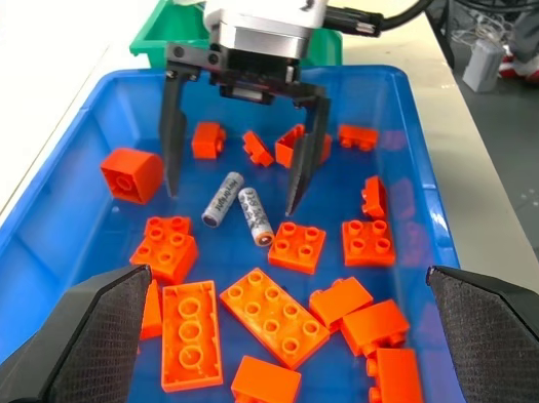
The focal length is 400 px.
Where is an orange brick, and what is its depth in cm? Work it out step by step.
Position in the image: (192, 366)
Opposite edges: (162, 339), (217, 334)
Span in the image = √((217 − 162)² + (339 − 334)²) = 55 px
Actual span ≈ 2.9 cm
Distance = focal length × actual span ÷ span in the image = 400 × 2.9 ÷ 55 = 21.1 cm
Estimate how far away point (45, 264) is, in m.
0.235
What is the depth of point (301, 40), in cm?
19.2
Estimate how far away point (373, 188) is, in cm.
25.9
